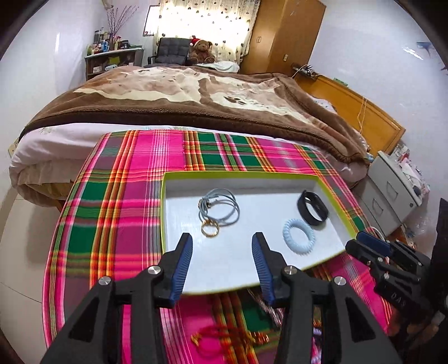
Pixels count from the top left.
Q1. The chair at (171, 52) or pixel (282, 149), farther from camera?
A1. I think the chair at (171, 52).

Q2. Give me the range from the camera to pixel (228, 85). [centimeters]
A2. It's roughly 106.2cm from the lens.

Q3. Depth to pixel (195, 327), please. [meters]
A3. Close to 0.125m.

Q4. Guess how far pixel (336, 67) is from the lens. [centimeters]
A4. 112.3cm.

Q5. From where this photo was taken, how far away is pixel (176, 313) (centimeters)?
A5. The camera is 13.2cm from pixel (176, 313).

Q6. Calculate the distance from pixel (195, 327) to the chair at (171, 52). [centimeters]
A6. About 253.6cm.

